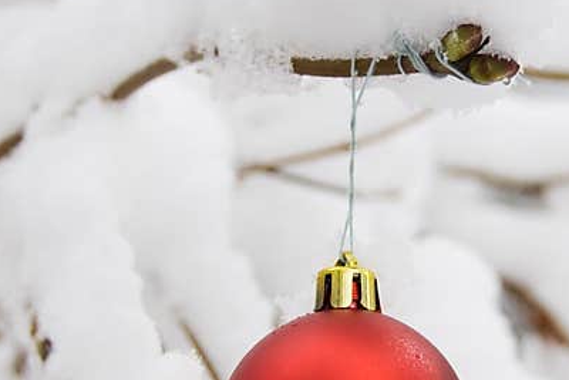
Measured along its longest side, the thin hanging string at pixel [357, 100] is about 4.7 cm.
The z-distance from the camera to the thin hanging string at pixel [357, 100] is 30.3 cm.
